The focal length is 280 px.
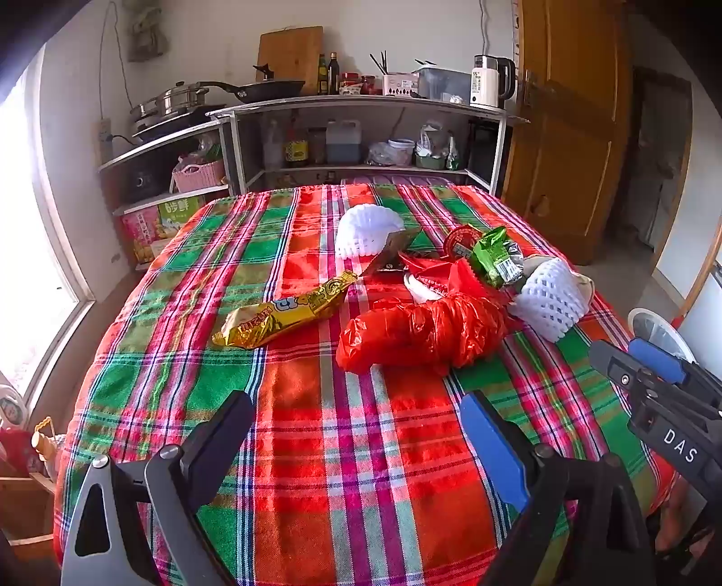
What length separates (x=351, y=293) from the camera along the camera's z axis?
25.0 centimetres

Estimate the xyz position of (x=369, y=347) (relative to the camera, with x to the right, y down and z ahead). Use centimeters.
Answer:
(0.7, 1.9, 16.4)

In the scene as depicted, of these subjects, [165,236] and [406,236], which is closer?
[406,236]

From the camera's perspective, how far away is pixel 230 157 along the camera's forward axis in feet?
2.728

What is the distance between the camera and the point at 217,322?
222 mm

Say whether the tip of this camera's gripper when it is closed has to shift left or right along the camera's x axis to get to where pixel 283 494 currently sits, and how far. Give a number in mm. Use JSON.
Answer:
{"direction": "left", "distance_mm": 41}

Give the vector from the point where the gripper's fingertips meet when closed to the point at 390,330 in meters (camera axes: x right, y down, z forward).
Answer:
(0.020, -0.025, 0.034)

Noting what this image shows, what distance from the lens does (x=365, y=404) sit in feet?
0.552

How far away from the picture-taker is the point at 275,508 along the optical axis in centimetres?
11.7

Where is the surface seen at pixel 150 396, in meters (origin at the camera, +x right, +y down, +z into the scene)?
(-0.159, 0.062, 0.161)

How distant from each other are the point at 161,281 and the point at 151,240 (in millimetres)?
1152

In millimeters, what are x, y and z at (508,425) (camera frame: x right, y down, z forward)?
(52, 38, 80)

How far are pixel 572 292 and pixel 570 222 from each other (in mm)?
1436

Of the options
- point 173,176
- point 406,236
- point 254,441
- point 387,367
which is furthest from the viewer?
point 173,176

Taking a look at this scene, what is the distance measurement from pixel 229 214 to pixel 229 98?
3.505 feet

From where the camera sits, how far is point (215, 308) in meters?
0.235

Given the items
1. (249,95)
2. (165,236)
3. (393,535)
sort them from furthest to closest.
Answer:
(165,236), (249,95), (393,535)

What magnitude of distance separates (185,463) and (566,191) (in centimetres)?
161.1

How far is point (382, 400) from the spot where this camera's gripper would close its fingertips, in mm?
47

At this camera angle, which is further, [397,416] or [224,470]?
[397,416]

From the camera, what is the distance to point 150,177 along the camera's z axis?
0.879m

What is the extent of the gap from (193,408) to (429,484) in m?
0.157

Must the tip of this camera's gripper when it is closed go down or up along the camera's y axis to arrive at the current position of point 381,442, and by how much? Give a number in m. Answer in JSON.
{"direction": "down", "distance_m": 0.040}

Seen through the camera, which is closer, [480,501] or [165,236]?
[480,501]

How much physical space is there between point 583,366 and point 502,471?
0.190 meters

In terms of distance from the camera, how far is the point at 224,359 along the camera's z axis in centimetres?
19.5

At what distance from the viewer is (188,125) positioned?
2.362ft
